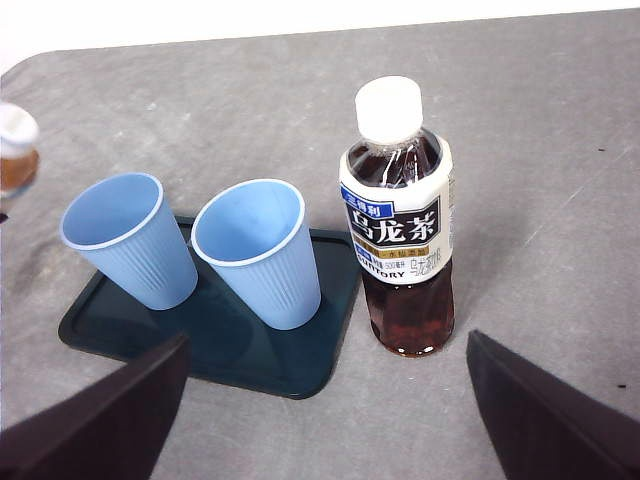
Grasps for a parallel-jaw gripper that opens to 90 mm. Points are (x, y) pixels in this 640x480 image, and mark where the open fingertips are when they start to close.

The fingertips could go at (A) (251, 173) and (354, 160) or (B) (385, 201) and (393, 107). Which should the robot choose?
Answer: B

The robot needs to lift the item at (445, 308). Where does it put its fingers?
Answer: [[320, 174], [472, 128]]

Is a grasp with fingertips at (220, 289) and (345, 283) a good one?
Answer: No

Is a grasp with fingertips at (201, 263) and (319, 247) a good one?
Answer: Yes

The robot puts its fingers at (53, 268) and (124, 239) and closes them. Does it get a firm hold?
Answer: Yes

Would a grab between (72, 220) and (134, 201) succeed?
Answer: No

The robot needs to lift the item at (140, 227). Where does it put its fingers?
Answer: [[74, 258], [166, 194]]

